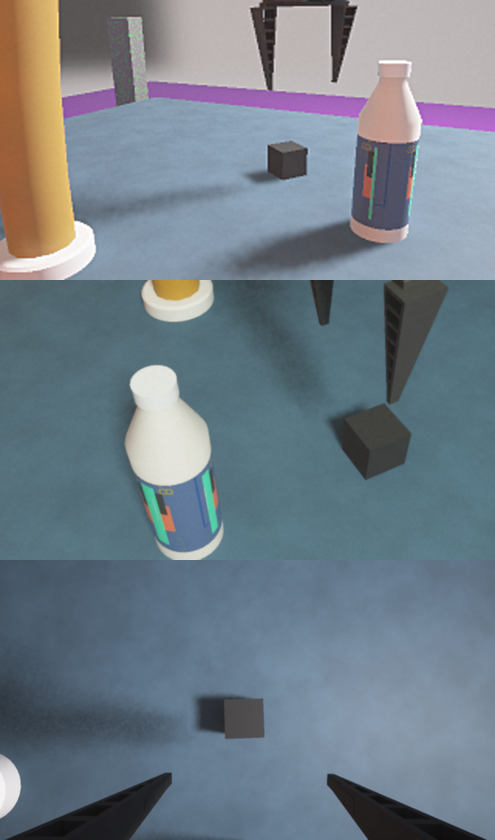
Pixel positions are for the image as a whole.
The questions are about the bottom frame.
Which direction and how far sideways to align the fingertips with the block seen at (244, 718)?
Answer: Left: 0.6 cm
How far above or below the gripper's pointing line does the block seen at (244, 718) sit in the in-hand camera?
Answer: Up: 2.9 cm
Distance from the jaw tips to the block seen at (244, 718) along the approach axis?
Answer: 9.6 cm
